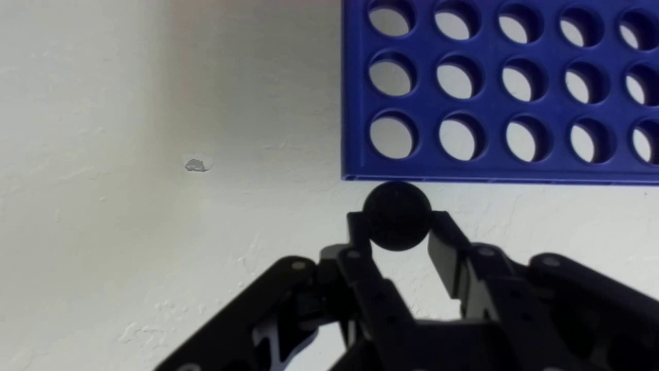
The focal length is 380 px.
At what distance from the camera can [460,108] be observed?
187mm

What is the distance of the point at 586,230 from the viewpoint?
368mm

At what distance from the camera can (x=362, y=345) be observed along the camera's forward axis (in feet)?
0.289

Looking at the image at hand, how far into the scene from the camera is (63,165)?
0.227 meters

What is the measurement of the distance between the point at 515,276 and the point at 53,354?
24.6 centimetres

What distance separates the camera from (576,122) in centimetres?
19.6

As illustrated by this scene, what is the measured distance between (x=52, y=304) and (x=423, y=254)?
250 millimetres

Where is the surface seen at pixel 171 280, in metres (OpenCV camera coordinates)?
(-0.101, 0.059, 0.238)

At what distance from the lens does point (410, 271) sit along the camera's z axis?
29.8cm

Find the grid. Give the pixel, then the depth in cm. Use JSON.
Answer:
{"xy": [428, 167], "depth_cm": 18.0}

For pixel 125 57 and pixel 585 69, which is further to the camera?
pixel 125 57

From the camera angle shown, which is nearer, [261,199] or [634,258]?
[261,199]

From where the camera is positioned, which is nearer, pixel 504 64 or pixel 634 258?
pixel 504 64

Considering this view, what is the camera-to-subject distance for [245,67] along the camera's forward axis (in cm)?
26.8

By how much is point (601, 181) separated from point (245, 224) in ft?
0.677

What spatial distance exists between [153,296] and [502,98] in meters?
0.230

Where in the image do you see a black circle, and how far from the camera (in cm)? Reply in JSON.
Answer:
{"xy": [396, 216], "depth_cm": 16.7}

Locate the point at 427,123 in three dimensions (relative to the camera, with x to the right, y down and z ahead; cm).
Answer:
(4.7, -3.1, 18.5)

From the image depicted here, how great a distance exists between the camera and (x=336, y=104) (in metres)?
0.287
